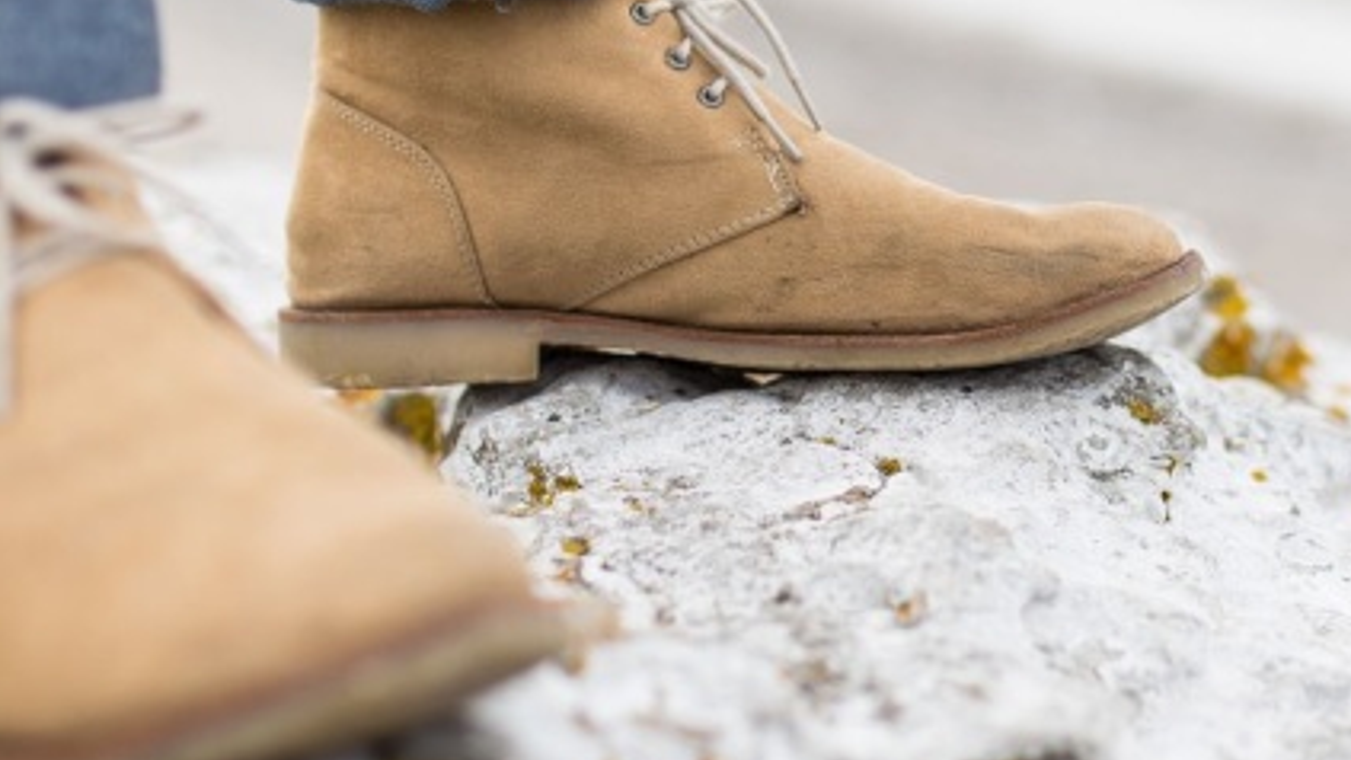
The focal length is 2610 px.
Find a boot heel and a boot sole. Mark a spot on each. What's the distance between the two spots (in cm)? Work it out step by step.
Boot heel: pixel (407, 349), depth ≈ 86.6 cm
Boot sole: pixel (688, 346), depth ≈ 86.8 cm
Offset across the image ≈ 9.3 cm
Depth offset = 86.8 - 86.6 = 0.2 cm
Total distance = √(offset across the image² + depth offset²) = √(9.3² + 0.2²) = 9.3 cm
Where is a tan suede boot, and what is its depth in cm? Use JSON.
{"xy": [653, 212], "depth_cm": 85.0}
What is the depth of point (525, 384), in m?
0.906
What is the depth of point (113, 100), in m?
0.663
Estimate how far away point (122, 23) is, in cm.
66.3
